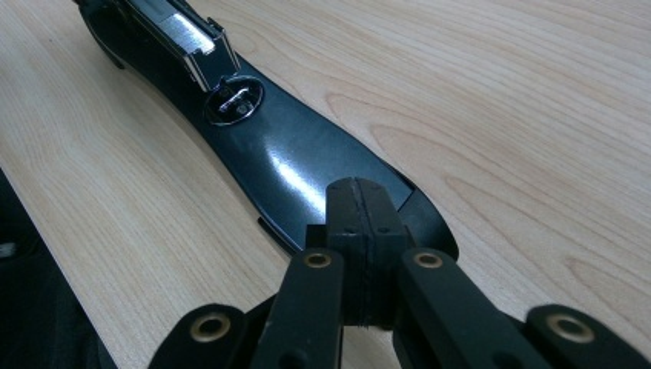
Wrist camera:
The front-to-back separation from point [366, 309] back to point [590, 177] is 0.052 meters.
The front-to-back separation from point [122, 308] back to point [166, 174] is 0.026 meters.
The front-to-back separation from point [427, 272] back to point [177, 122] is 0.101 meters.
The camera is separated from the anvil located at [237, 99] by 0.144 meters.
